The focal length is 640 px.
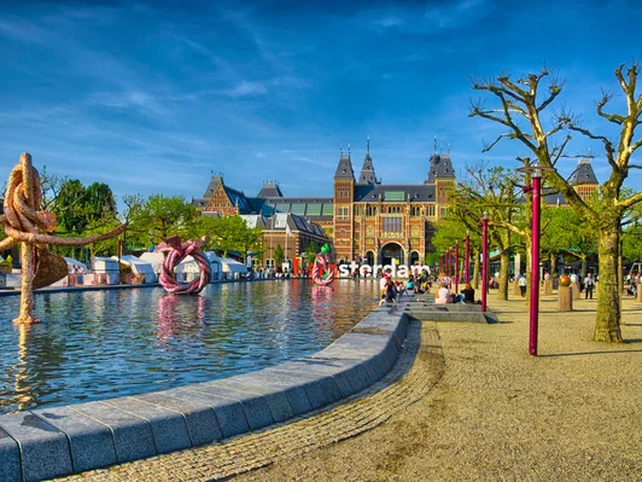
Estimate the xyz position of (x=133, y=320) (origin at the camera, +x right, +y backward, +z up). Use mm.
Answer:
(-4852, -16647, -2061)

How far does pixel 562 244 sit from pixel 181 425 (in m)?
46.8

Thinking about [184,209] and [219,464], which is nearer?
[219,464]

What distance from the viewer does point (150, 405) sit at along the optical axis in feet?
17.2

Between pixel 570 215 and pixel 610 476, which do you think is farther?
pixel 570 215

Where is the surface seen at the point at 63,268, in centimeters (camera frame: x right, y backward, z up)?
(-653, -1635, -70)

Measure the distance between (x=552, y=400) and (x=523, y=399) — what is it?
1.02ft

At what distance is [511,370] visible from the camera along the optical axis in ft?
29.6

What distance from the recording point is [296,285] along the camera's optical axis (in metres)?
48.4

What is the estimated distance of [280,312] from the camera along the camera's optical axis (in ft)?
66.3

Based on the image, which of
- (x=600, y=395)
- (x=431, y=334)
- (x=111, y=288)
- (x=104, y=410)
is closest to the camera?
(x=104, y=410)

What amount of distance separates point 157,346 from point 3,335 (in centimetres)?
369

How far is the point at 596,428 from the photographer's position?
5806mm

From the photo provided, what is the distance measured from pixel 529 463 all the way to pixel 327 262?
4393 centimetres

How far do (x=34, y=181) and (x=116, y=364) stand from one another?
7110 millimetres

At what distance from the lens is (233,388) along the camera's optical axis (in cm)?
601

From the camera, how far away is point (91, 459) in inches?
172

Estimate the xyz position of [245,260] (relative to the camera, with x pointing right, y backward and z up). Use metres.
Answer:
(-9.11, -77.54, -2.34)

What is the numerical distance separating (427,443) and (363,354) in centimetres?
324

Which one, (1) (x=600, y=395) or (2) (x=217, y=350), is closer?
(1) (x=600, y=395)

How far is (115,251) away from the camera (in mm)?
64861

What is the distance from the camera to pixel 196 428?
5.04m

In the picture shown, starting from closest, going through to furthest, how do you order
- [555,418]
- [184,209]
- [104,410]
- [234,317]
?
[104,410] < [555,418] < [234,317] < [184,209]
